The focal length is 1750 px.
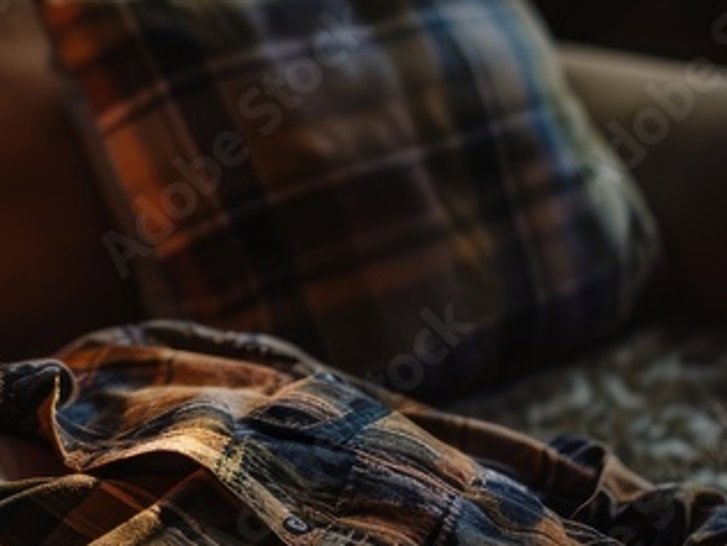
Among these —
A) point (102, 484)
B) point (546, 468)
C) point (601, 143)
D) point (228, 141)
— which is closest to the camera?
point (102, 484)

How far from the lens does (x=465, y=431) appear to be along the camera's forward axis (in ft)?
4.79

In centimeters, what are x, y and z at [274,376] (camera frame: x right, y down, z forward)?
(-7, 8, 143)

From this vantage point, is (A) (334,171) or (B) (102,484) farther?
(A) (334,171)

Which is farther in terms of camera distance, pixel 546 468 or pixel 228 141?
pixel 228 141

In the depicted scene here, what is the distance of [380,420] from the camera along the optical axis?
1.37 meters

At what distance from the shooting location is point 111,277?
1.74m

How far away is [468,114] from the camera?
6.09 feet

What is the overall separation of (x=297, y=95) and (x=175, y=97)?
0.43 ft

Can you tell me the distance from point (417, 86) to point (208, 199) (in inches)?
10.7

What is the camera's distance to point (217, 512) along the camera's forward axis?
3.85 ft

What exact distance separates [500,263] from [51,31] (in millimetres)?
521

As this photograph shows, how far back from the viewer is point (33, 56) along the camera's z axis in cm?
169

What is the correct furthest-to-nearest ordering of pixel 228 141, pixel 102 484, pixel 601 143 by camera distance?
1. pixel 601 143
2. pixel 228 141
3. pixel 102 484

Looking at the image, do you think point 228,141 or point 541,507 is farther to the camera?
point 228,141

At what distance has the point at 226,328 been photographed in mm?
1709

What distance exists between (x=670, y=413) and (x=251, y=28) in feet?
1.86

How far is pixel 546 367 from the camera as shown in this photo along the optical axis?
1.94 meters

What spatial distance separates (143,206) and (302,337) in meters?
0.20

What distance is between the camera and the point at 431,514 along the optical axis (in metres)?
1.25

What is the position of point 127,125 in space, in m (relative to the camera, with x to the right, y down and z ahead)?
(-0.23, -0.14, 1.67)

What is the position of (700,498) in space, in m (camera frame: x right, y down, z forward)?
(0.26, 0.18, 1.43)

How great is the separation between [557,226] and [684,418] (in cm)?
24
